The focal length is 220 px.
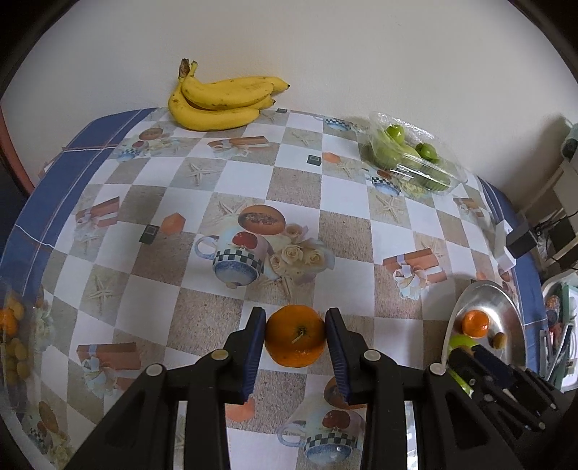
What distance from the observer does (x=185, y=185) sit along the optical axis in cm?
25.3

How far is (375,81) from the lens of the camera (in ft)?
0.998

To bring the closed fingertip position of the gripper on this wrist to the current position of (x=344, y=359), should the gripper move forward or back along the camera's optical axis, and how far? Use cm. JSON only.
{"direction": "back", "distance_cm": 5.5}

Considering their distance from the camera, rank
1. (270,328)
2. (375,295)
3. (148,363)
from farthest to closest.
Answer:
(375,295)
(148,363)
(270,328)

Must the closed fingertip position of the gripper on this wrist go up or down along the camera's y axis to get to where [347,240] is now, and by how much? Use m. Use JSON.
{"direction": "up", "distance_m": 0.051}

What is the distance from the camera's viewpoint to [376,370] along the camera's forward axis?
0.066 meters

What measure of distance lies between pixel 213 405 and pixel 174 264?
0.189 metres

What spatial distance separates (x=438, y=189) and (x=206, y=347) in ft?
1.341

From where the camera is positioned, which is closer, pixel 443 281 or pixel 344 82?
pixel 443 281

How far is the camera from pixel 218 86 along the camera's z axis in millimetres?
283

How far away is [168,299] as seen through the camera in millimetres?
190

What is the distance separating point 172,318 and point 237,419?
11.1 centimetres

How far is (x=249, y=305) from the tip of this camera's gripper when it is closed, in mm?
83

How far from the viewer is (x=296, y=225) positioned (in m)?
0.249

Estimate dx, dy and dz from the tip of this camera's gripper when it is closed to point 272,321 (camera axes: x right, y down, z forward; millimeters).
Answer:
(-10, 1, -18)

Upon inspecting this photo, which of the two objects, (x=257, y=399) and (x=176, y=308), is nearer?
(x=257, y=399)

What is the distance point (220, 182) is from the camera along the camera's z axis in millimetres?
262

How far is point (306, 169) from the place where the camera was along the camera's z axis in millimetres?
294

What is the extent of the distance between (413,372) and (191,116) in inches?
16.34

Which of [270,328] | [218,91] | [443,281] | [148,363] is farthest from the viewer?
[218,91]

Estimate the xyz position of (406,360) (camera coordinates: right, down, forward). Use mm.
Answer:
(120, 112, 193)

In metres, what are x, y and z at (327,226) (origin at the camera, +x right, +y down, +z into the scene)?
(0.040, -0.033, 0.254)

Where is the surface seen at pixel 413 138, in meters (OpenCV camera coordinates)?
(0.235, -0.227, 0.344)

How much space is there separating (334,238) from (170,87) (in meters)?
0.468

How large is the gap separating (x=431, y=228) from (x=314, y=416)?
28.8 cm

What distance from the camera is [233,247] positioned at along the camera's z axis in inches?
8.85
